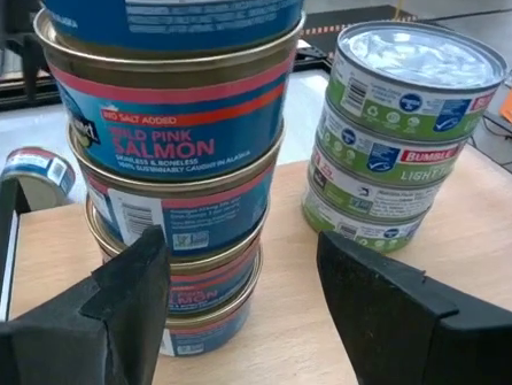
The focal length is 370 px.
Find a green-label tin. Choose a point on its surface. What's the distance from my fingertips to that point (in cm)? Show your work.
Where the fingertips would meet: pixel (247, 243), depth ≈ 10.9 cm
Green-label tin: pixel (394, 161), depth ≈ 19.8 cm
Ahead = object depth − fingertip depth = 19.8 − 10.9 = 8.9 cm
Right of the fingertips ≈ 8.8 cm
Down from the fingertips ≈ -2.9 cm
Total distance = √(ahead² + right² + down²) = √(8.9² + 8.8² + (-2.9)²) = 12.8 cm
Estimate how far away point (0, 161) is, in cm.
57.6
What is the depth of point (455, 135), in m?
0.186
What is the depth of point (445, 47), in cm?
20.5
